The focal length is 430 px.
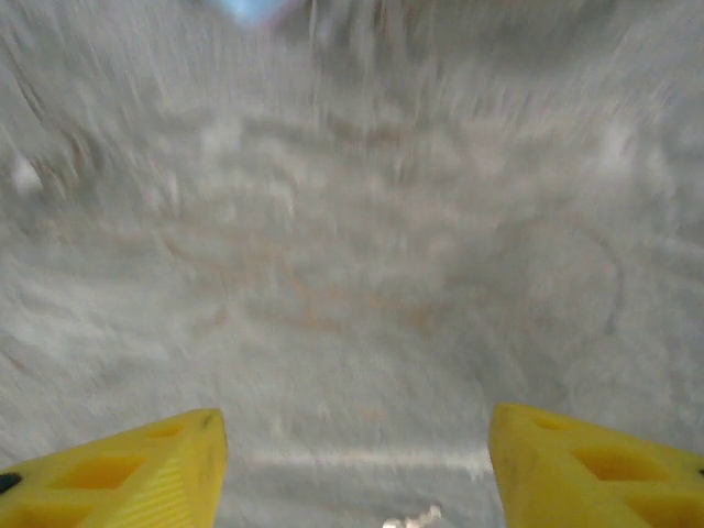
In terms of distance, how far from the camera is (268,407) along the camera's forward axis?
20.3cm

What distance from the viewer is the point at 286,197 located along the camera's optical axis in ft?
0.65

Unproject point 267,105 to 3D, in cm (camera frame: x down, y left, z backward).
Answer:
(-7.4, 4.0, -19.9)

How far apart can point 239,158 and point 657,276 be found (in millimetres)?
180

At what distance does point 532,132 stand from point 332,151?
83 mm

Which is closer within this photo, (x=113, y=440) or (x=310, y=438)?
(x=113, y=440)

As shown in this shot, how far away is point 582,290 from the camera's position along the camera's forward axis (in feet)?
0.53

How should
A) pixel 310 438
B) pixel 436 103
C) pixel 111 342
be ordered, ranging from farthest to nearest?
pixel 111 342 → pixel 310 438 → pixel 436 103

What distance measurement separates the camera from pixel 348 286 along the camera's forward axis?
7.44 inches

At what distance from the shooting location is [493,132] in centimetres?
17.1

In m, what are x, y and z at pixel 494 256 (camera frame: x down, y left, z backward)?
(-0.003, -0.055, -0.170)

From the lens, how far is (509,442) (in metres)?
0.08

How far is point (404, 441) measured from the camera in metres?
0.18

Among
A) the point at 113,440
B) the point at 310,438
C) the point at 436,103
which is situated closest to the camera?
the point at 113,440

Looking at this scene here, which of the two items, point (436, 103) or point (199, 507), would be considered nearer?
point (199, 507)

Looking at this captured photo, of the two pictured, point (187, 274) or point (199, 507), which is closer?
point (199, 507)

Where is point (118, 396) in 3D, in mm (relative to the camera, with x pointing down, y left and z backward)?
(72, 128, -231)

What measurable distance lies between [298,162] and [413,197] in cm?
5.5

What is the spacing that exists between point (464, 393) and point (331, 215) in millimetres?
94

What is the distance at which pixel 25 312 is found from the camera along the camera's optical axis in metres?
0.25

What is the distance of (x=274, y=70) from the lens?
0.20 metres

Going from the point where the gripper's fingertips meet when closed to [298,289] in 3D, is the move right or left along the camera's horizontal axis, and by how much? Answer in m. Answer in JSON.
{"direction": "left", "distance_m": 0.026}

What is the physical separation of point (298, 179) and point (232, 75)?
0.202 feet

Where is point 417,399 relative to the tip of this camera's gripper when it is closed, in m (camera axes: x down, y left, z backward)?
(0.022, -0.026, -0.088)

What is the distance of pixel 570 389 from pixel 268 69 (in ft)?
0.61

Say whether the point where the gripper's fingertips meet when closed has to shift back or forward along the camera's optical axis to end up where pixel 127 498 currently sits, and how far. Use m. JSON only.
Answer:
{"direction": "back", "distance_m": 0.035}

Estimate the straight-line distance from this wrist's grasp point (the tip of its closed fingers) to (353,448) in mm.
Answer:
108
